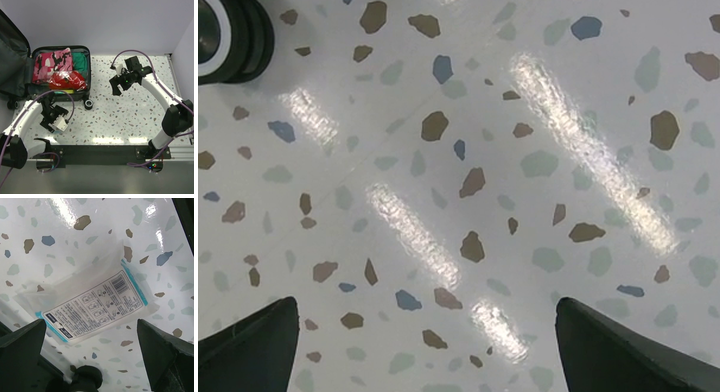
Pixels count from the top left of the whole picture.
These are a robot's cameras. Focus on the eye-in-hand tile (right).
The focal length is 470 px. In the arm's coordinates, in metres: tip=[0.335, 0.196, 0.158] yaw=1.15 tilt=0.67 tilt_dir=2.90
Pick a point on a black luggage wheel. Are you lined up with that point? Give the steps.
Black luggage wheel: at (203, 19)
Going straight down, the gripper lands at: (463, 229)
Gap right in the image ~ -0.131 m
Gap up in the image ~ 0.116 m
Image right, in the arm's axes = (cos(yaw), sin(yaw)) = (cos(1.15), sin(1.15)) = (0.408, 0.913)
Image up, in the arm's axes = (-sin(yaw), cos(yaw)) = (-0.913, 0.408)
Move = gap right * image right + gap up * image up = -0.131 * (0.408, 0.913) + 0.116 * (-0.913, 0.408) = (-0.159, -0.072) m
New position = tip + move = (0.335, 0.196) + (-0.159, -0.072) = (0.176, 0.124) m
Distance to move = sqrt((-0.159)**2 + (-0.072)**2) = 0.175 m
Lined up (within 0.02 m)? 0.175 >= 0.02, so no
